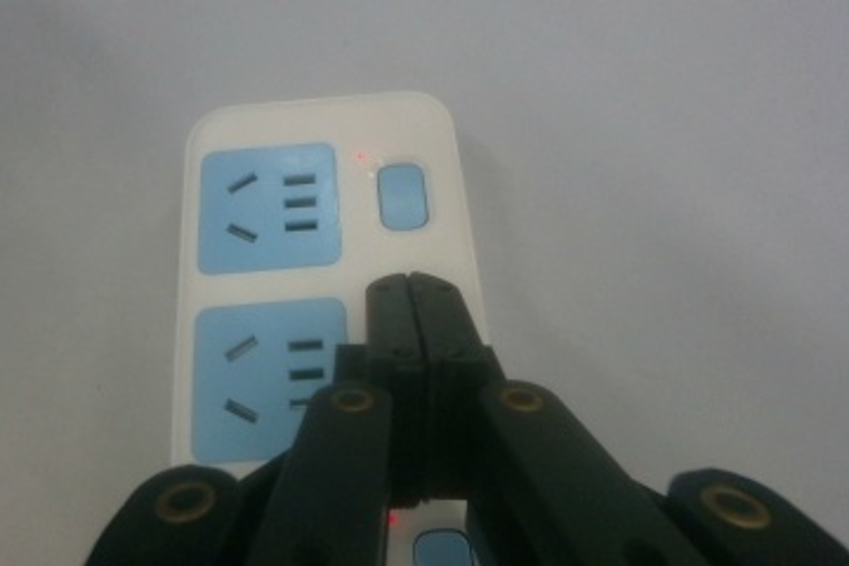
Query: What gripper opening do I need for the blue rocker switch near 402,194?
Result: ~12 mm
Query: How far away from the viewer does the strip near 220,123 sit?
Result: ~135 mm
